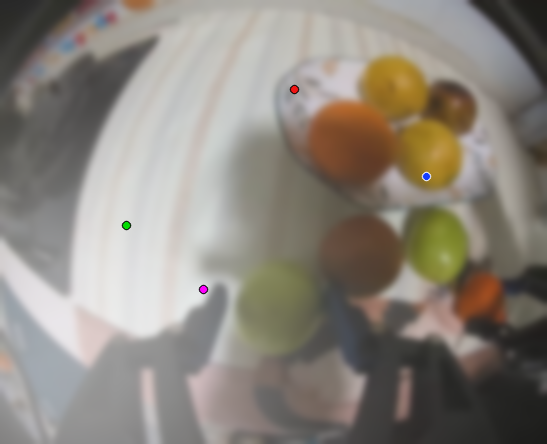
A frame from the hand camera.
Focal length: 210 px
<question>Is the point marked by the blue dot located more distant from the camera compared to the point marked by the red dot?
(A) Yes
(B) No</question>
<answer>B</answer>
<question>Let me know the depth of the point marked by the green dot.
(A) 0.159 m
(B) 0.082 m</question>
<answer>A</answer>
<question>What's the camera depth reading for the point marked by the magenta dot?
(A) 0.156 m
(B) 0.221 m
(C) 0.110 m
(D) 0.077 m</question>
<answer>A</answer>
